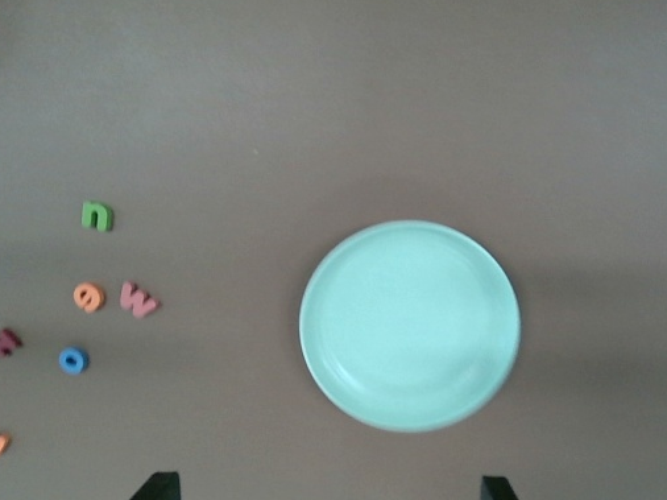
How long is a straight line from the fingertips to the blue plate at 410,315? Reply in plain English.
Distance from the claw tips to the blue plate at 410,315 is estimated at 32.4 centimeters.
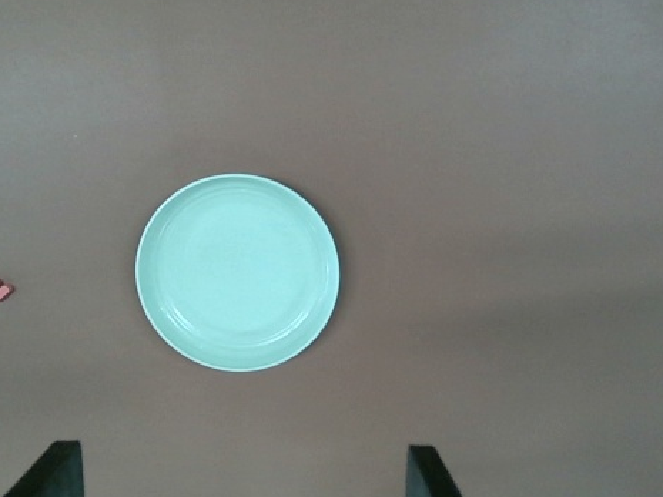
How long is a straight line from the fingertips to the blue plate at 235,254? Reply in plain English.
Distance from the claw tips to the blue plate is estimated at 39.8 centimeters.
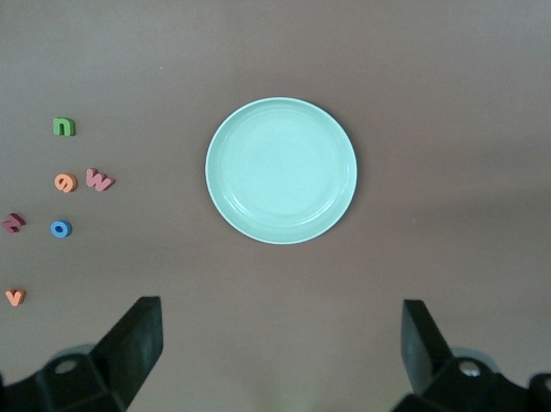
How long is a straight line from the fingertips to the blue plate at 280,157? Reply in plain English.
Distance from the claw tips to the blue plate is estimated at 39.7 centimeters.
